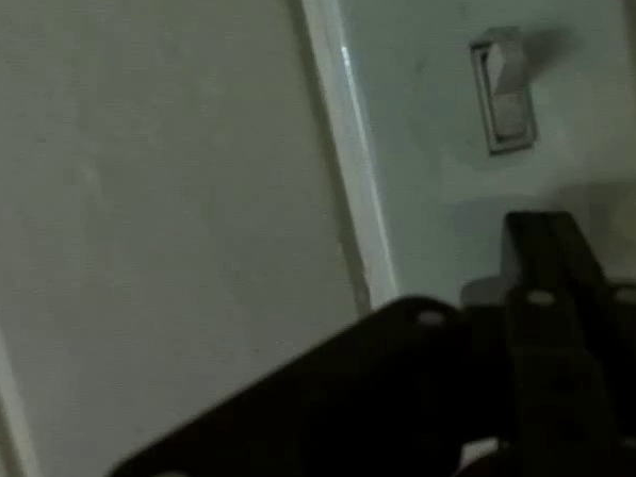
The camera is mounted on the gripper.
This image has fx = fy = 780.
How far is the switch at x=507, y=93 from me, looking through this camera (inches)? ~6.9 inches.
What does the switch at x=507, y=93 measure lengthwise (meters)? ~0.028 meters.
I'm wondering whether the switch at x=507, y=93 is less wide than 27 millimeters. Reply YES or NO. YES.
